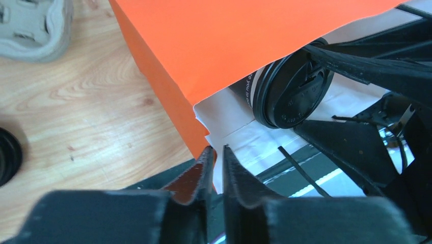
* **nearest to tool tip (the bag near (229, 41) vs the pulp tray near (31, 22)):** the bag
